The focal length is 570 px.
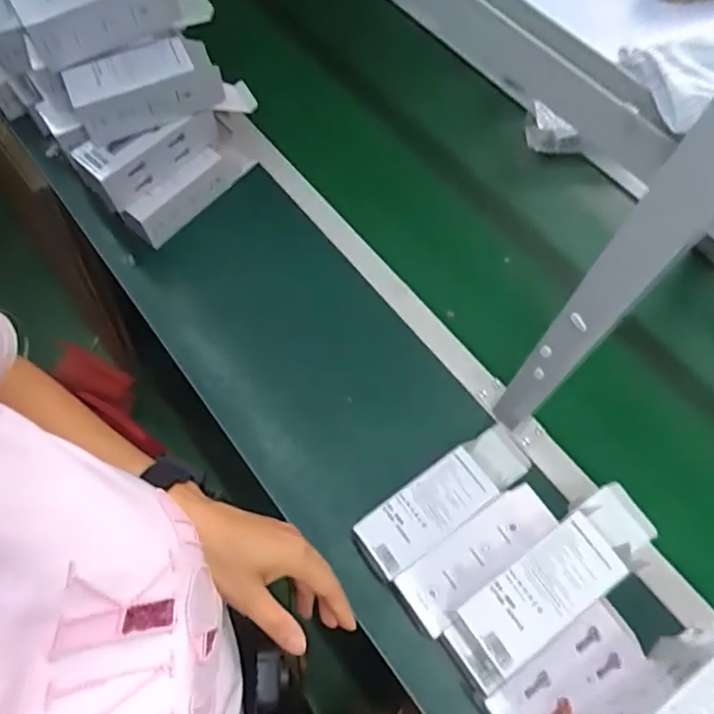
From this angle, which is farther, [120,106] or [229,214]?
[229,214]

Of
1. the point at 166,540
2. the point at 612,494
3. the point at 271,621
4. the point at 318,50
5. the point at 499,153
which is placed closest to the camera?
the point at 166,540

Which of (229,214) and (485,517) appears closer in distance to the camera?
(485,517)

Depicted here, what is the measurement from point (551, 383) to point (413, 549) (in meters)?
0.239

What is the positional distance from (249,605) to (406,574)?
0.849ft

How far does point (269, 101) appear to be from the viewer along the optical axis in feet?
3.811

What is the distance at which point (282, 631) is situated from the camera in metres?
0.411

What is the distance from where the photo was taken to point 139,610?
10.04 inches

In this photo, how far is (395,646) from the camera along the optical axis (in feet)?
2.174

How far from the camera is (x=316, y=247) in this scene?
0.919m

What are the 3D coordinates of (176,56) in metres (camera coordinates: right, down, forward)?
(-0.235, -0.391, 0.732)

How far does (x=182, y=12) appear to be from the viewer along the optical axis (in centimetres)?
72.8

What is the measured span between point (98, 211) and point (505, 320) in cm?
74.6

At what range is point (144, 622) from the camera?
25.6 cm

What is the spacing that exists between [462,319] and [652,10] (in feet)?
2.573

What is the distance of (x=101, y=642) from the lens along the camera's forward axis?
0.789ft

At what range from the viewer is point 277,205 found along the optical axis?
0.919 metres

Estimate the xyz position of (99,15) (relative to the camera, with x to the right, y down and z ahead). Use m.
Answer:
(-0.312, -0.414, 0.680)

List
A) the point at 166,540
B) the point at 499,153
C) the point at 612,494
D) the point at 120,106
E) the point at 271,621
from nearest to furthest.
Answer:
the point at 166,540
the point at 271,621
the point at 612,494
the point at 120,106
the point at 499,153

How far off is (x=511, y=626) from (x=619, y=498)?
7.90 inches

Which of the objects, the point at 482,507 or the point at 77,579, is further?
the point at 482,507

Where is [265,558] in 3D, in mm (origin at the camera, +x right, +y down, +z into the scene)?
(-67, 147, 413)

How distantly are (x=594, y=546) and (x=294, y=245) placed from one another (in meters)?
0.618
